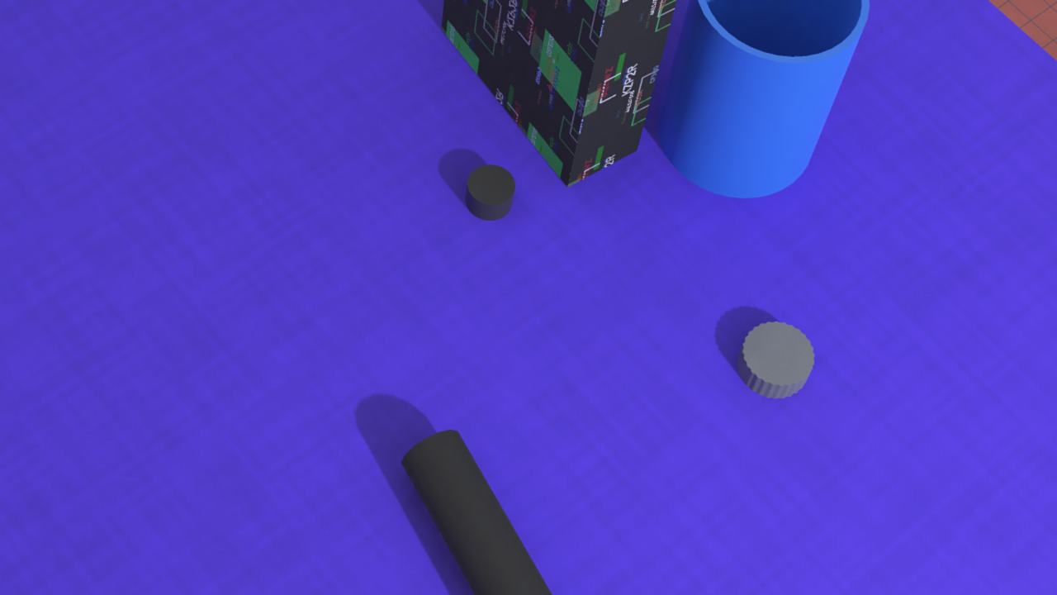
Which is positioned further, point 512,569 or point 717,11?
point 717,11

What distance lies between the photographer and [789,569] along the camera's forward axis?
2.309ft

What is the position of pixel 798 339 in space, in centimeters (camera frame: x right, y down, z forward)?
(10.8, 1.7, 74.2)

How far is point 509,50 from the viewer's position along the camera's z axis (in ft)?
2.511

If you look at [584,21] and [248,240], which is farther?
[248,240]

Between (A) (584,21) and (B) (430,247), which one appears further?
(B) (430,247)

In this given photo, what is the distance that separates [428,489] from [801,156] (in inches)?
8.62

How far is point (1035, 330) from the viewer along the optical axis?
76.9 cm

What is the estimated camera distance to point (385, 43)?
0.809 metres

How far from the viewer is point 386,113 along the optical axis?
0.791 meters

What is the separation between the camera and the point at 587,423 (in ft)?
2.383

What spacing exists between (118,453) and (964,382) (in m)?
0.337

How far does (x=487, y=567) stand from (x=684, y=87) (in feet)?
0.710

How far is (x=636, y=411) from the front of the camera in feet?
2.398

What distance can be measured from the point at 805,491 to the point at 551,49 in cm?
20.0

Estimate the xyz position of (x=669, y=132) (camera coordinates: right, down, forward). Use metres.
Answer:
(0.059, -0.070, 0.783)

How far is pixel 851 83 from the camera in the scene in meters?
0.824

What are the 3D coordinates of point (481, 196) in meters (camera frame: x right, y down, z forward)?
(-0.019, -0.041, 0.760)

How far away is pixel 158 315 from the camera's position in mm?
731

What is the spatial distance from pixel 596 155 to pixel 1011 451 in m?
0.207

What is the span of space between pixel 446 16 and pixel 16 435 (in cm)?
25.7
